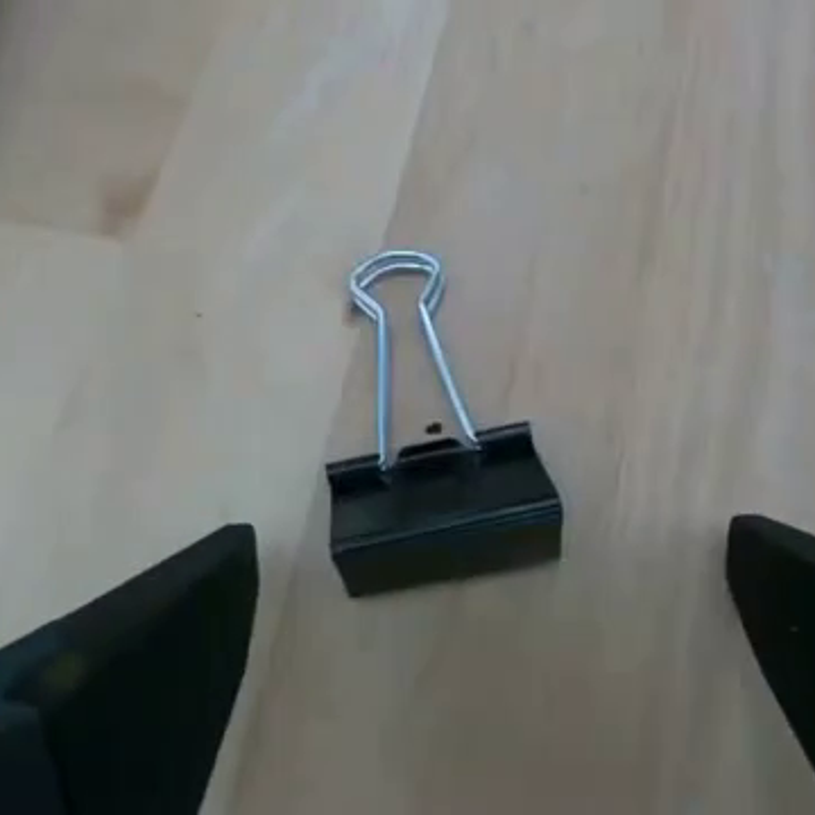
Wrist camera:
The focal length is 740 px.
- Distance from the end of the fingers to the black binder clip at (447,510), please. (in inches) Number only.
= 0.3
